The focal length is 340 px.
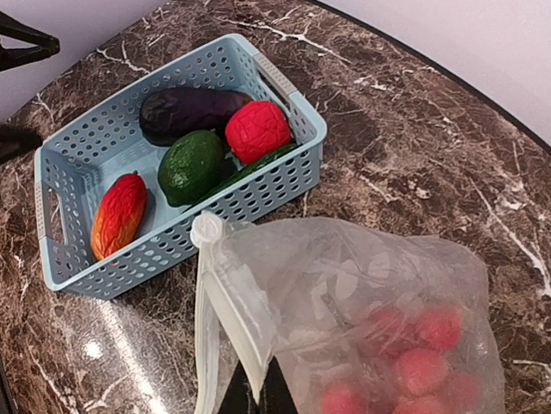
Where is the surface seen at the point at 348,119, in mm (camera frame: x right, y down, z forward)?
(87, -104, 392)

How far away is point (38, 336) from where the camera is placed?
32.4 cm

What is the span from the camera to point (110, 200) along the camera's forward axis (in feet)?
1.114

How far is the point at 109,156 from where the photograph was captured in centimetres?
41.5

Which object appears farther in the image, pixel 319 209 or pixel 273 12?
pixel 273 12

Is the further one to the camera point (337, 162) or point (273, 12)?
point (273, 12)

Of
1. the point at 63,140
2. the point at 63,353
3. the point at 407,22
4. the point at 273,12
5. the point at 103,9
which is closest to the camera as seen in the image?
the point at 63,353

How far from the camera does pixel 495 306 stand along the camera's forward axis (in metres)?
0.267

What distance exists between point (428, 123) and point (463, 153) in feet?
0.182

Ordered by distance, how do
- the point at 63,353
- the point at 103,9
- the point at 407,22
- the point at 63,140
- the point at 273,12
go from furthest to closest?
the point at 103,9, the point at 273,12, the point at 407,22, the point at 63,140, the point at 63,353

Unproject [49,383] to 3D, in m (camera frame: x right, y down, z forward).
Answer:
(-0.255, 0.206, 0.295)

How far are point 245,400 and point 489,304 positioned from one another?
29.2 centimetres

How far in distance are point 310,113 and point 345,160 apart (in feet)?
0.295

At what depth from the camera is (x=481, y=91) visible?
1.286 feet

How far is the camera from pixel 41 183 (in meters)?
0.320

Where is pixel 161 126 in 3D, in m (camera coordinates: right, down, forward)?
(-0.124, -0.088, 0.353)

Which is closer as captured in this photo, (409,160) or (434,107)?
(409,160)

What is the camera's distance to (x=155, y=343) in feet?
1.003

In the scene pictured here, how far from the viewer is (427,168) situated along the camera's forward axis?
1.131ft

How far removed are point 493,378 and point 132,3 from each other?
858mm

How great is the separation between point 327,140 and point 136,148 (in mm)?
247

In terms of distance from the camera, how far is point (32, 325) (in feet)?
1.089

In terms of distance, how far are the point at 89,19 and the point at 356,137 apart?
24.02 inches
